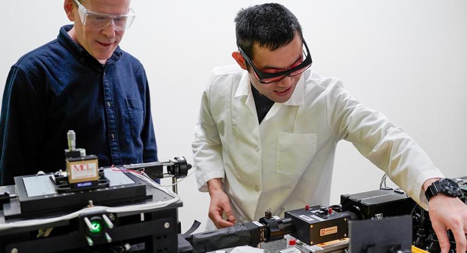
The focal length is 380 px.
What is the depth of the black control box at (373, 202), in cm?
116.7
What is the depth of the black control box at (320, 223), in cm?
104.2
